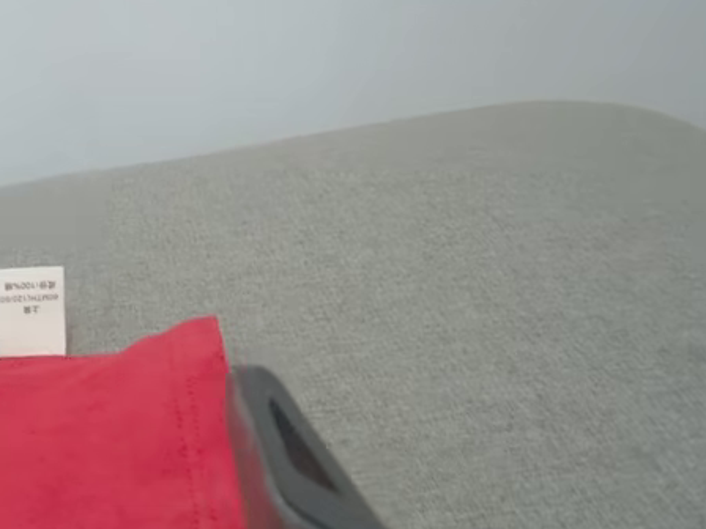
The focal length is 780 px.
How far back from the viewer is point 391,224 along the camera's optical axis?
349 mm

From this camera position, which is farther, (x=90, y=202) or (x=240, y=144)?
(x=240, y=144)

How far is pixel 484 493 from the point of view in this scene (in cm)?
22.7

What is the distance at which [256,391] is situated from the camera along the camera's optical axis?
101 millimetres

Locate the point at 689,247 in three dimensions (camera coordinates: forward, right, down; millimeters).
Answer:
(346, 122, -5)

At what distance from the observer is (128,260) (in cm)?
31.7

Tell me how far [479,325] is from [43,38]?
1.207ft

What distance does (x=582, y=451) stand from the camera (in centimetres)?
24.5

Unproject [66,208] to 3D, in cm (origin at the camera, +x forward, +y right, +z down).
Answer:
(36.2, -13.6, -2.9)

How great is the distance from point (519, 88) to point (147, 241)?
0.377 metres

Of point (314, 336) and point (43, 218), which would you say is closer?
point (314, 336)

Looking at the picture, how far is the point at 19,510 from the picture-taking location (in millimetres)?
201

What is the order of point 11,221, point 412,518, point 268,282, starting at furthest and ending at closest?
point 11,221
point 268,282
point 412,518

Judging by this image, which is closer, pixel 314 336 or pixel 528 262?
pixel 314 336

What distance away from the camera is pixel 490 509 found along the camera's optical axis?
0.223 metres

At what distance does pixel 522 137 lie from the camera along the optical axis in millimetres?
443

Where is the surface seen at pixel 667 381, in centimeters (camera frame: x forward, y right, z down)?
(27.4, 9.2, 3.7)

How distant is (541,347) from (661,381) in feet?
0.112

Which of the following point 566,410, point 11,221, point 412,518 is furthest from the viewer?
point 11,221

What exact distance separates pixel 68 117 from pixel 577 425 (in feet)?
1.354

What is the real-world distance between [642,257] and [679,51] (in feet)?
1.211

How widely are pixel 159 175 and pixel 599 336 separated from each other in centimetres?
21.7

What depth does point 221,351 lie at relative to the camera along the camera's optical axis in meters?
0.255
